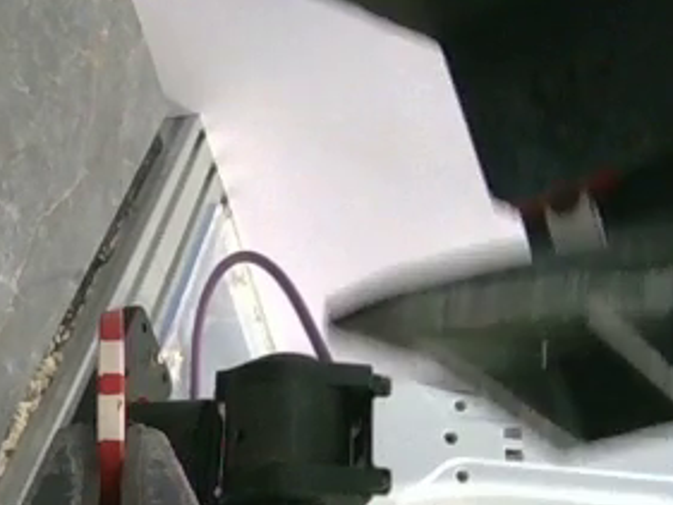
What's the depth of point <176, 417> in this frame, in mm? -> 519mm
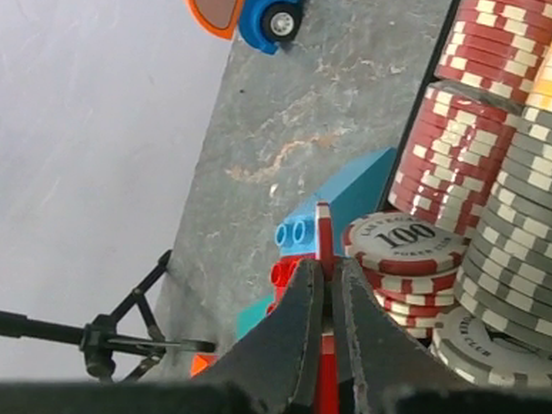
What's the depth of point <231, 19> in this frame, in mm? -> 410mm
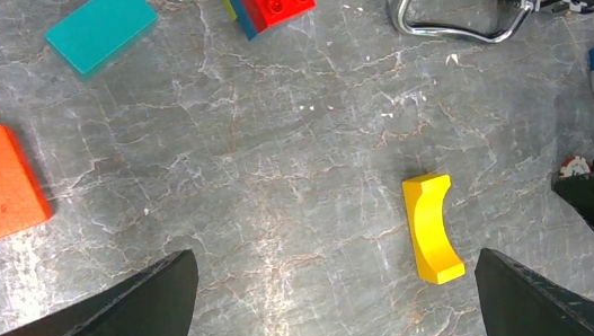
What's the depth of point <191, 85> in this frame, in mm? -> 300mm
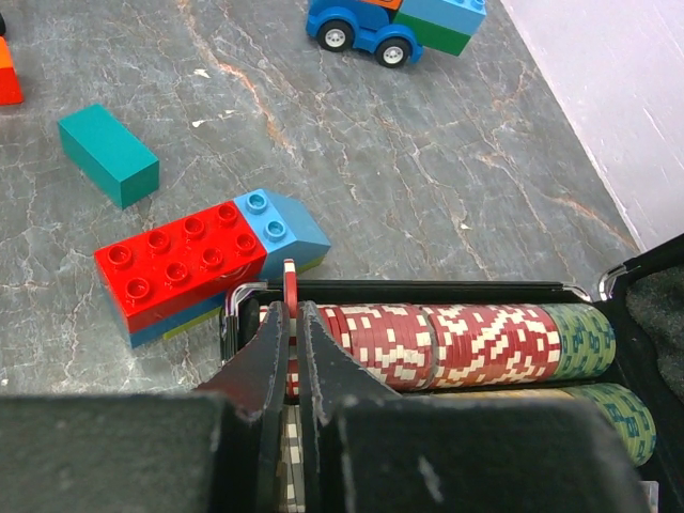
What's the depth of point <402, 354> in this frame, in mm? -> 200mm
